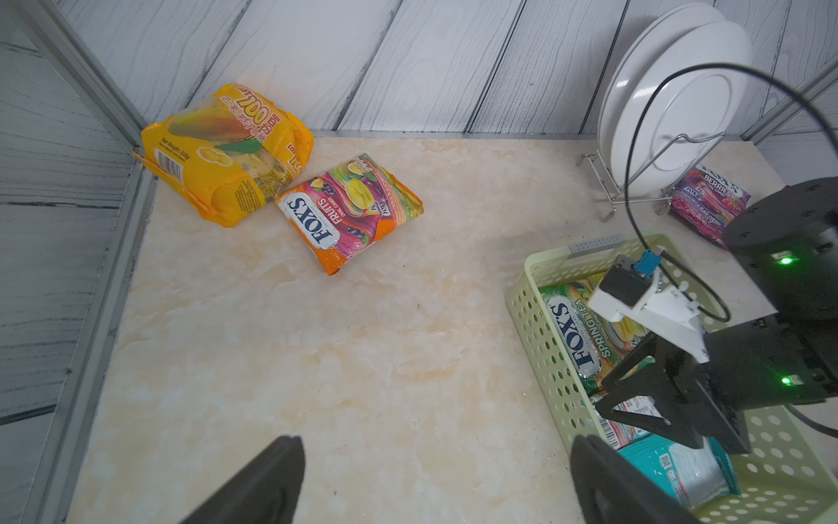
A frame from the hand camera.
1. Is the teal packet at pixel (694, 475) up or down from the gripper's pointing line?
Down
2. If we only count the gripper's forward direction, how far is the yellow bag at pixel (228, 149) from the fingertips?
12.7 inches
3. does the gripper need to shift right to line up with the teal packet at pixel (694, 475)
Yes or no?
Yes
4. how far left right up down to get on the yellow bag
9.7 inches to the left, 2.2 inches up
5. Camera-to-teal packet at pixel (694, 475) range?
11.9 inches
